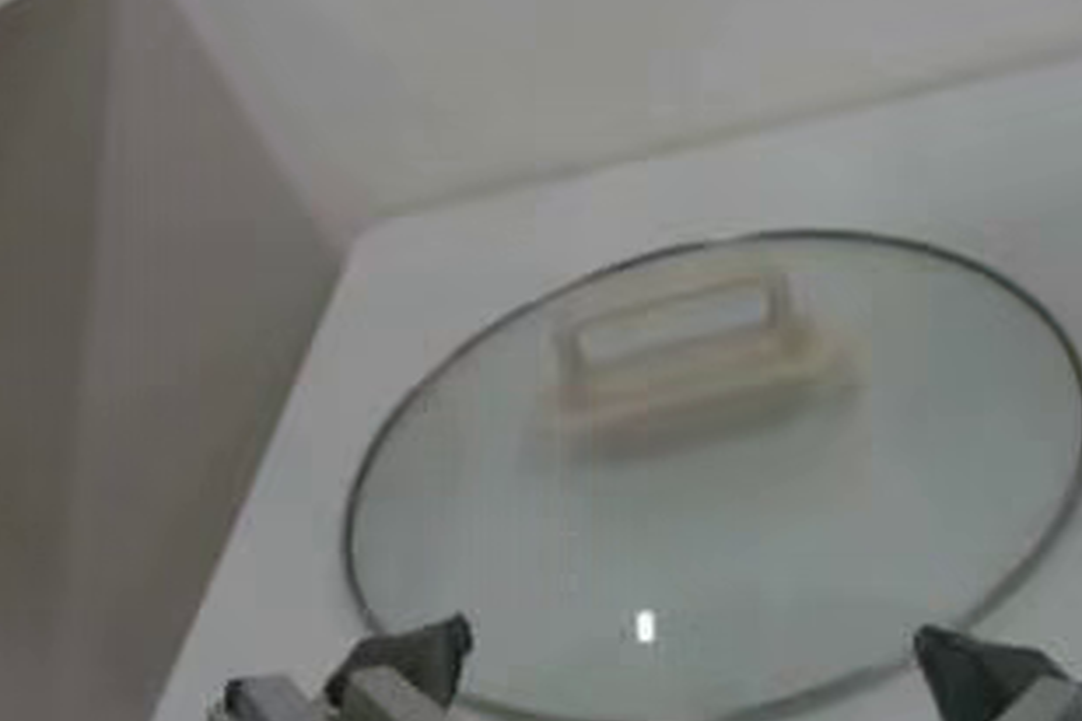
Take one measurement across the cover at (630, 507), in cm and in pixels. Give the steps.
Physical size ≈ 27.9 cm
Endpoints: (354, 600), (1075, 360)
Size in the image = √((1075 − 354)² + (600 − 360)²) = 760 px
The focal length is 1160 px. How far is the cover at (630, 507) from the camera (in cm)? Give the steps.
Distance = focal length × physical size / size in the image = 1160 × 27.9 / 760 = 42.6 cm
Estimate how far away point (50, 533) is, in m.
0.821
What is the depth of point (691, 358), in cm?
41.9
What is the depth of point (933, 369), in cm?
44.3
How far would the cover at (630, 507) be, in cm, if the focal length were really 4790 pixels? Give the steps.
Distance = focal length × physical size / size in the image = 4790 × 27.9 / 760 = 175.8 cm
